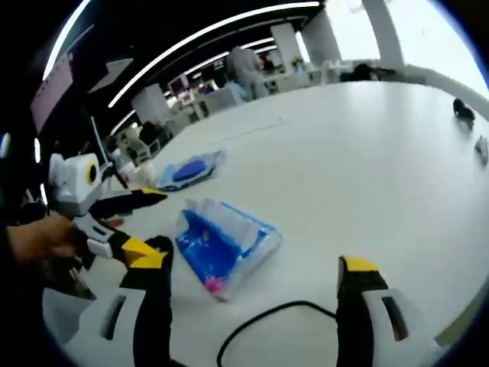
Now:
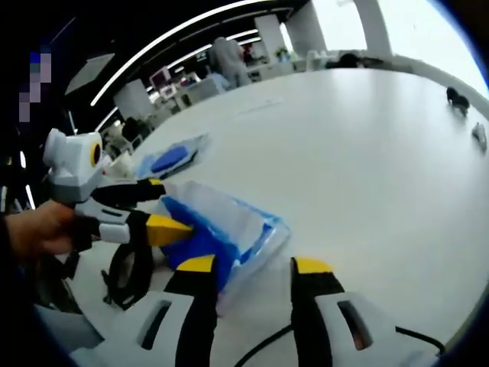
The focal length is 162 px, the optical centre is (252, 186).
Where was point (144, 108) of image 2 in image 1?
[162, 113]
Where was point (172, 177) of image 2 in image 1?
[192, 187]
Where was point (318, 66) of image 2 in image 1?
[333, 77]
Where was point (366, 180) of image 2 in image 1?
[353, 200]
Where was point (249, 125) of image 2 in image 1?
[261, 144]
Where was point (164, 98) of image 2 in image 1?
[182, 104]
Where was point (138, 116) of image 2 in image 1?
[156, 121]
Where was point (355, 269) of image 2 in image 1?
[331, 272]
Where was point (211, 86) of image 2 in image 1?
[228, 96]
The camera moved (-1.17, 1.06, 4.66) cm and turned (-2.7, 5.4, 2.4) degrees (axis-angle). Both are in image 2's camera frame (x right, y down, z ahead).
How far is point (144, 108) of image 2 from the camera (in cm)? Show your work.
Same point in image 1: (162, 113)
Lens distortion: too large to triangulate
Estimated depth ~ 416.7 cm
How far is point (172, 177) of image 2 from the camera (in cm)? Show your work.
Same point in image 1: (192, 187)
Lens distortion: too large to triangulate
Estimated depth ~ 29.2 cm
